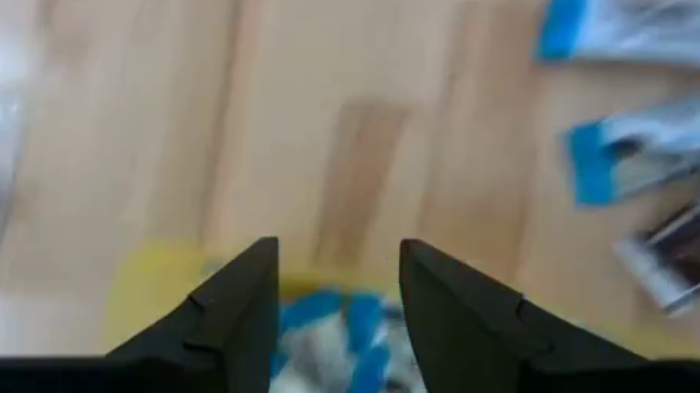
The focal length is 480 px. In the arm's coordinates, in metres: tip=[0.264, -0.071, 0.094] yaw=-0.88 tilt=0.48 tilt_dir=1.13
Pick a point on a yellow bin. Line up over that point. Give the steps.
Yellow bin: pixel (154, 273)
Going straight down, the gripper lands at: (372, 239)
Error right in the picture ≈ -0.108 m
Error up in the picture ≈ -0.018 m
Picture right, in the arm's axes = (cos(yaw), sin(yaw)) = (cos(-0.88), sin(-0.88)) = (0.637, -0.771)
Picture up, in the arm's axes = (-sin(yaw), cos(yaw)) = (0.771, 0.637)
Move = error right · picture right + error up · picture up = -0.108 · (0.637, -0.771) + (-0.018) · (0.771, 0.637) = (-0.083, 0.072) m
New position = tip + move = (0.264, -0.071) + (-0.083, 0.072) = (0.181, 0.001) m
Distance to move = √((-0.083)² + 0.072²) = 0.110 m
Lined up before the move (within 0.02 m)? 0.110 ≥ 0.02, so no
